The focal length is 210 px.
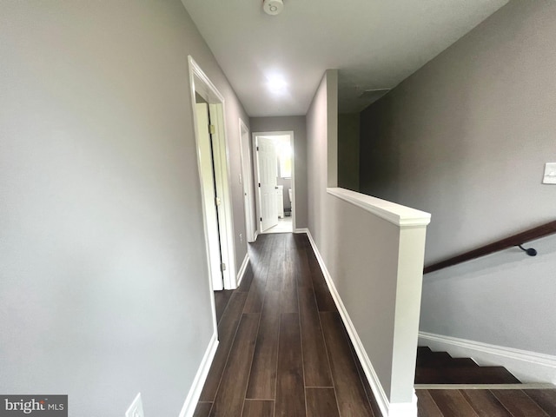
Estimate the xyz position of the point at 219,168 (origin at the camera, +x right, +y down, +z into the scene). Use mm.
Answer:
(-613, -413, 2160)

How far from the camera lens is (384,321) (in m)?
1.11

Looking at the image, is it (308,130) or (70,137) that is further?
(308,130)

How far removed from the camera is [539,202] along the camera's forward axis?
1.37 meters

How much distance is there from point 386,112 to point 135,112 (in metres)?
3.36

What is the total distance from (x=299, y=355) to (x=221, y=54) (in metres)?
2.57

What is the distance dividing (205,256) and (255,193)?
9.34 feet

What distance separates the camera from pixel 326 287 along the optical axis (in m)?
2.33

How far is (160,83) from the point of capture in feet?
3.36

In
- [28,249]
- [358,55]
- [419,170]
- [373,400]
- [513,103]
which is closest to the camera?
[28,249]

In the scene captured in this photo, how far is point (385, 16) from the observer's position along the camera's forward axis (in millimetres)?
1491

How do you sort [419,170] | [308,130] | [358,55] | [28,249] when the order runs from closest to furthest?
[28,249]
[358,55]
[419,170]
[308,130]

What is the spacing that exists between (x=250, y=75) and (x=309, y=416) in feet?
9.46

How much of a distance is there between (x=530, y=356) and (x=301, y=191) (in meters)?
3.41

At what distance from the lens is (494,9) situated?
1462mm

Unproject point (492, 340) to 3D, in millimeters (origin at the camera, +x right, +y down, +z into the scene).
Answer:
(1735, 1066, 1673)

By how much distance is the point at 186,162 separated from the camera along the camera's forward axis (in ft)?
4.20

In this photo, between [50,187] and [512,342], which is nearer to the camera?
[50,187]

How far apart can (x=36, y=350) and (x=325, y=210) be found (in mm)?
2332

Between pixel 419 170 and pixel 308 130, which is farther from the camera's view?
pixel 308 130

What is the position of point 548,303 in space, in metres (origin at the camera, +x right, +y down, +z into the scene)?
(1.83, 0.64, 1.40)

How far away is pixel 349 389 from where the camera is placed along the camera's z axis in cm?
124

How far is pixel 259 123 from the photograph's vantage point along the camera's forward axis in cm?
411
